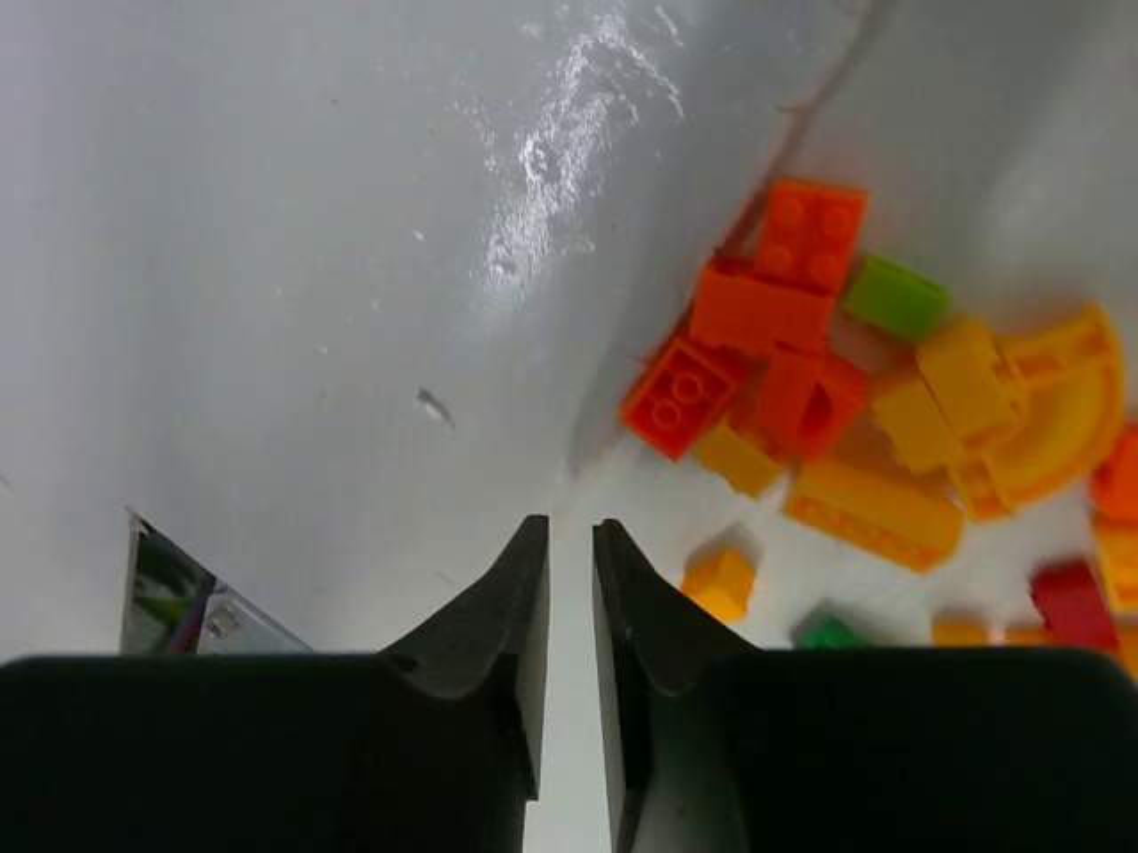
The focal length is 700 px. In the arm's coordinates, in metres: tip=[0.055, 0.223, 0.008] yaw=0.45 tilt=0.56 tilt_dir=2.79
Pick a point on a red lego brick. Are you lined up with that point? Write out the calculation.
Red lego brick: pixel (689, 386)
Going straight down, the gripper lands at: (610, 481)
Error right in the picture ≈ 0.018 m
Error up in the picture ≈ 0.029 m
Picture right, in the arm's axes = (cos(yaw), sin(yaw)) = (cos(0.45), sin(0.45)) = (0.900, 0.435)
Picture up, in the arm's axes = (-sin(yaw), cos(yaw)) = (-0.435, 0.900)
Move = error right × picture right + error up × picture up = 0.018 × (0.900, 0.435) + 0.029 × (-0.435, 0.900) = (0.004, 0.034) m
Goal = tip + move = (0.055, 0.223) + (0.004, 0.034) = (0.059, 0.257) m
Distance to move = √(0.004² + 0.034²) = 0.034 m
Lined up (within 0.02 m)? 0.034 ≥ 0.02, so no
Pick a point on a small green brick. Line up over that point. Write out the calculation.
Small green brick: pixel (891, 297)
Going straight down, the gripper lands at: (610, 481)
Error right in the picture ≈ 0.054 m
Error up in the picture ≈ 0.052 m
Picture right, in the arm's axes = (cos(yaw), sin(yaw)) = (cos(0.45), sin(0.45)) = (0.900, 0.435)
Picture up, in the arm's axes = (-sin(yaw), cos(yaw)) = (-0.435, 0.900)
Move = error right × picture right + error up × picture up = 0.054 × (0.900, 0.435) + 0.052 × (-0.435, 0.900) = (0.026, 0.070) m
Goal = tip + move = (0.055, 0.223) + (0.026, 0.070) = (0.081, 0.293) m
Distance to move = √(0.026² + 0.070²) = 0.075 m
Lined up already (within 0.02 m)? 0.075 ≥ 0.02, so no
